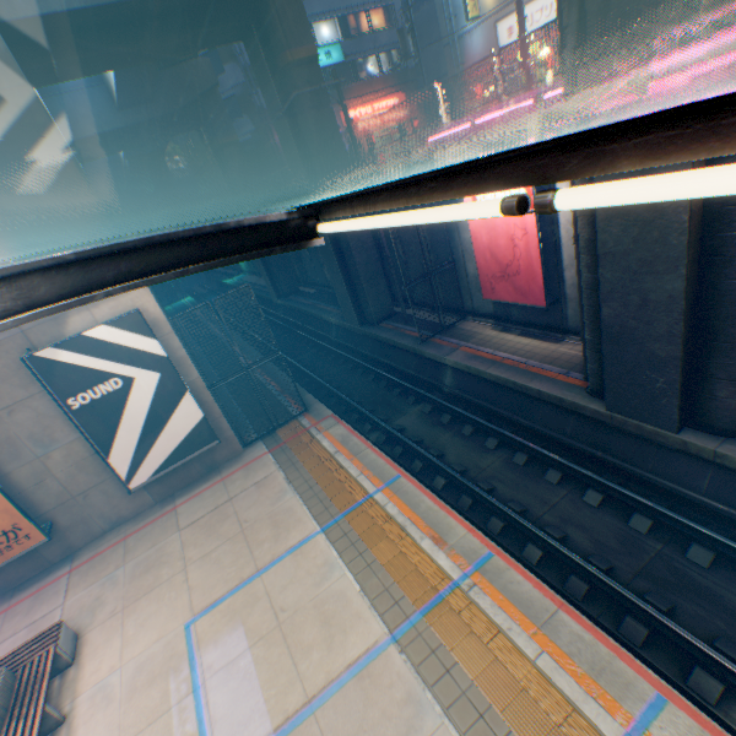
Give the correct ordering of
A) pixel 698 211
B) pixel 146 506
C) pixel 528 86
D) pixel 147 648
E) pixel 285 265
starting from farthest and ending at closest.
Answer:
pixel 285 265 > pixel 146 506 > pixel 528 86 > pixel 147 648 > pixel 698 211

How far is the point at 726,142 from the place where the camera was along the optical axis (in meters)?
1.11

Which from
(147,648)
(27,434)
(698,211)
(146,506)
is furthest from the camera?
(146,506)

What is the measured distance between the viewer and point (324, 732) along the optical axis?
222 inches

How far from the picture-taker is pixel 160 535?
10622 mm

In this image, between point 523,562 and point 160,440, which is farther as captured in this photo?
point 160,440

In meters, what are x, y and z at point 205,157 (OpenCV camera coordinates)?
(-15.63, -20.17, 37.68)

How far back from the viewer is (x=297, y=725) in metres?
5.82

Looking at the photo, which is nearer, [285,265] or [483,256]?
[483,256]

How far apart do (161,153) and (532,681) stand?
57484 millimetres

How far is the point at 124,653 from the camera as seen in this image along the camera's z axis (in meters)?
7.79

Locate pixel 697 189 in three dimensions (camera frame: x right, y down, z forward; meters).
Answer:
(0.94, -0.51, 1.15)

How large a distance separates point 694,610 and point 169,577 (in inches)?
417

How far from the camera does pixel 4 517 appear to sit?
9.39 m

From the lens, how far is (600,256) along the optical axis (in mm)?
7898

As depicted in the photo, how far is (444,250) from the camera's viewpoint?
52.3ft

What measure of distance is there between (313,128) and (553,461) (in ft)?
48.8

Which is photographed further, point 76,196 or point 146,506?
point 146,506

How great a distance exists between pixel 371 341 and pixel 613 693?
15.6m

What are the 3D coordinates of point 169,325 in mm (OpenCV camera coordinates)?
(-5594, -1191, 10974)

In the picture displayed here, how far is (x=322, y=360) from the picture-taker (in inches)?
827

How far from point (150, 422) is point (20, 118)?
292 inches

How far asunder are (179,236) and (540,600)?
23.7 feet
